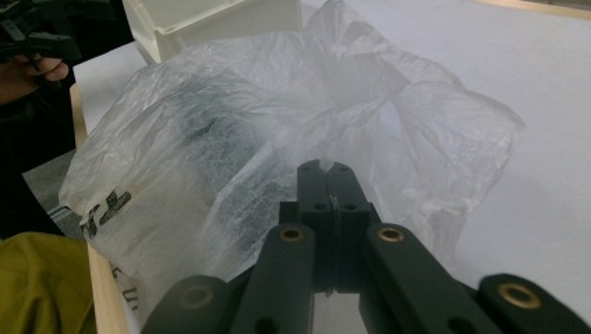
Question: how far between the surface at column 106, row 139 and the surface at column 374, row 287
Answer in centimeters.
Answer: ~18.7 cm

Question: Looking at this photo, what's the depth of the surface at column 28, row 43 in centimeters?
Answer: ~33.2 cm

Question: How far back from the lens is the surface at column 414, row 36 in centimeters?
Answer: ~36.9 cm

Question: Depth reading at the surface at column 106, row 139 in centimeters?
Answer: ~19.0 cm

Question: Need depth of the surface at column 374, row 287 from the camera. Answer in centimeters.
Answer: ~6.9 cm

